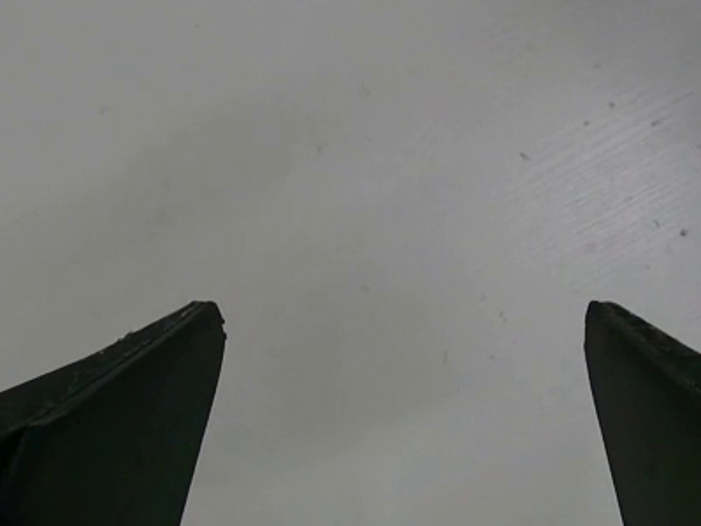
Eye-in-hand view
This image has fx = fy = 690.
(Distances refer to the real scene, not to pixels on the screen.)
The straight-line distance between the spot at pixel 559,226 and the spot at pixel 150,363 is 205mm.
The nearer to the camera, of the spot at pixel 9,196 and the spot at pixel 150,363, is the spot at pixel 150,363.
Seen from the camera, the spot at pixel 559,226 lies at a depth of 282mm.
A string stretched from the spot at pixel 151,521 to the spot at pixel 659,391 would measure 85mm.
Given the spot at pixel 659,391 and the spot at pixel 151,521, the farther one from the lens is the spot at pixel 151,521.
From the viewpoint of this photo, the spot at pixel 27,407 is 95mm away.
